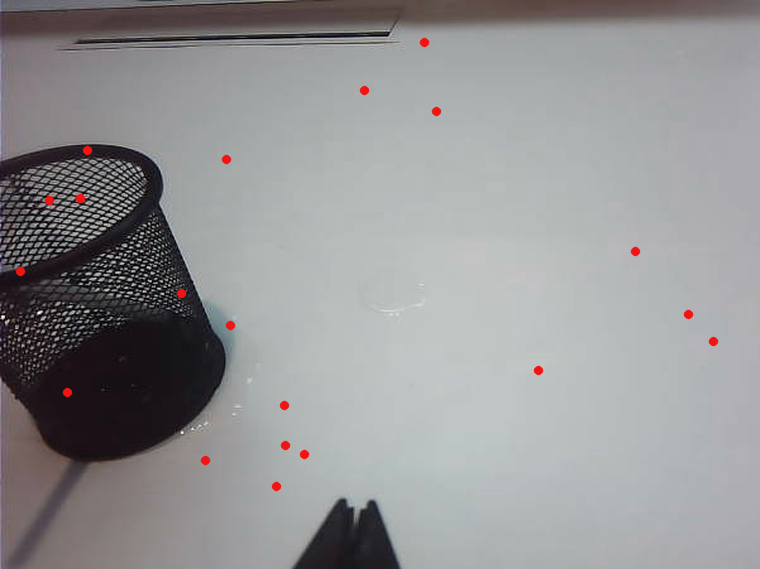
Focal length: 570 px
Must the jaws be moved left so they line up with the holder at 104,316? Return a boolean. True
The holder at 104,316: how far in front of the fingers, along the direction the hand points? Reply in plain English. To be level with the holder at 104,316, the gripper must still advance 10.8 cm.
